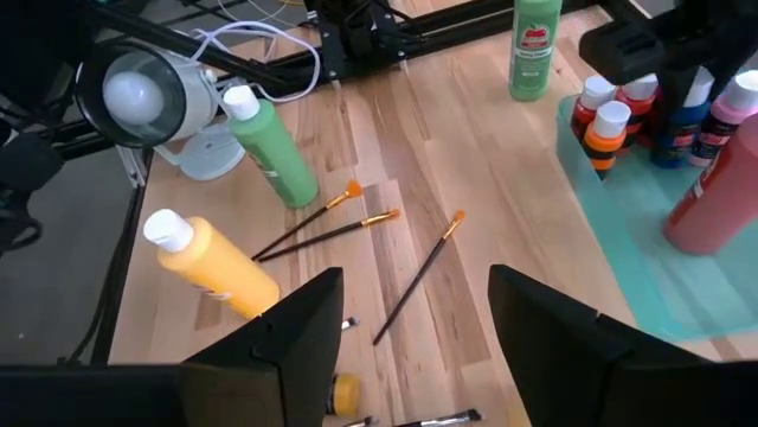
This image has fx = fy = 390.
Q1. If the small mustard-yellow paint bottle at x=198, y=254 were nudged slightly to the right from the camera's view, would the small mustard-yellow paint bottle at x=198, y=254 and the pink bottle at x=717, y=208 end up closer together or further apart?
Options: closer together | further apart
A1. closer together

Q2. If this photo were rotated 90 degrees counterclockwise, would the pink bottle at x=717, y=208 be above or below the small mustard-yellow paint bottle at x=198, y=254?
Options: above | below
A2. above

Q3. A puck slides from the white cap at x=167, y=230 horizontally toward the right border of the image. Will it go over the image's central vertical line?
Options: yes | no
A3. yes

